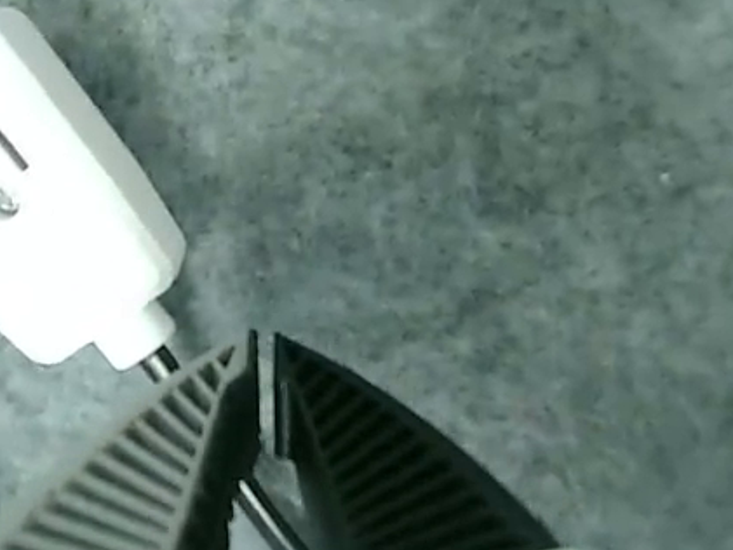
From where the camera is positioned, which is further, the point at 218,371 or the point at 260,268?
the point at 260,268

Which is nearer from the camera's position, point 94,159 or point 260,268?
point 94,159

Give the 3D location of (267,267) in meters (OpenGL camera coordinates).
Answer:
(-0.017, 0.001, -0.134)

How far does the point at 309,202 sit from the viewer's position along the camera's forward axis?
0.132 metres

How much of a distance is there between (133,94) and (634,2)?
0.276 feet

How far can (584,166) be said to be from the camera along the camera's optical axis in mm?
130

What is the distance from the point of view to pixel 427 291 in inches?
5.25

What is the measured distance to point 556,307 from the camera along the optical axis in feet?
0.435

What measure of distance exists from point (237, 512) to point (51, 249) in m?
0.057

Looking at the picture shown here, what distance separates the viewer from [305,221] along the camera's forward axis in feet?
0.435

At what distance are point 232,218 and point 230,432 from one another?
0.136 ft

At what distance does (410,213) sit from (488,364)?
0.029 metres

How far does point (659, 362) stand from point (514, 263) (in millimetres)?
29

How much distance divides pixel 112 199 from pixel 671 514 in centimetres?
10.4

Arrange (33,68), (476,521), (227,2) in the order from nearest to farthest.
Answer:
(476,521) → (33,68) → (227,2)

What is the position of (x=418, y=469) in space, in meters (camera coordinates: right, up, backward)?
(0.006, -0.023, -0.095)

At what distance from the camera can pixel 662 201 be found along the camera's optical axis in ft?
0.426

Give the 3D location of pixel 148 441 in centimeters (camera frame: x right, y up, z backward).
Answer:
(-2.7, -2.1, -9.9)

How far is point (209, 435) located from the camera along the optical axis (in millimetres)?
100

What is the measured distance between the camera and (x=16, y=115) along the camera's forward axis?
108mm

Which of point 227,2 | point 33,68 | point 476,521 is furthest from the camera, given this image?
point 227,2

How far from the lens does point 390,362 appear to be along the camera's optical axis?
0.135 m
